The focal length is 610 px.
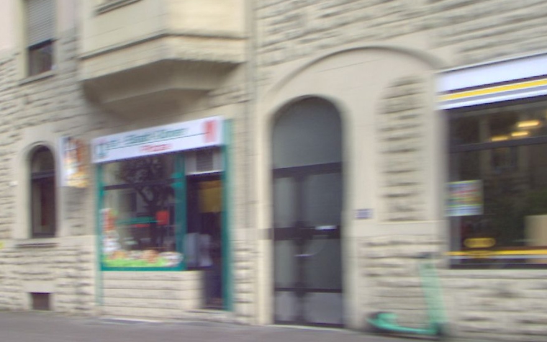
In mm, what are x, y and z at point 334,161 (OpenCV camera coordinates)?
(925, -118, 10103)

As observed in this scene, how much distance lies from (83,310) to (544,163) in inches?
387

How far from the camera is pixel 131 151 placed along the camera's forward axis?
1154 cm

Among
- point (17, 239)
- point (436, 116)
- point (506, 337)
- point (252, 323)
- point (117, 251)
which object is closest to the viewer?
point (506, 337)

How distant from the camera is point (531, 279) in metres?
8.43

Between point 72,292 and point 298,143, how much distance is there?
5.70 m

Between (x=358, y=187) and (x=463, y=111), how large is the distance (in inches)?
66.6

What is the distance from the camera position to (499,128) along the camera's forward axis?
533 inches

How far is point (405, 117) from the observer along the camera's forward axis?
30.9 ft

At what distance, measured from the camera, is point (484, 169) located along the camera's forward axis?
14174mm

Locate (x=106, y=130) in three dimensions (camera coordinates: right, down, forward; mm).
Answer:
(-3345, -809, 12085)

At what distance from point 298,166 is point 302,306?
223 cm

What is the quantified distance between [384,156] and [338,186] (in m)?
0.90

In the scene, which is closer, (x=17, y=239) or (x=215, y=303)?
(x=215, y=303)

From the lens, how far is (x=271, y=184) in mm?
10548

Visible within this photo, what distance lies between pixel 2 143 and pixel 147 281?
18.0ft

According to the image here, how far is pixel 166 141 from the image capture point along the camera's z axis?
36.6ft

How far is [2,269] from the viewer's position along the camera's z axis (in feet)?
43.9

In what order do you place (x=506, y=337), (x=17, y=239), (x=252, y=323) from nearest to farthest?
(x=506, y=337) < (x=252, y=323) < (x=17, y=239)

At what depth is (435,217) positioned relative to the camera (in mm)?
9085

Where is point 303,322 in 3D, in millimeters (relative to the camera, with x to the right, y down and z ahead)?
(486, 2383, 10023)

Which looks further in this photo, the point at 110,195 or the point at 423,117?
the point at 110,195

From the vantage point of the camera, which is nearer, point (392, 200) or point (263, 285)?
point (392, 200)
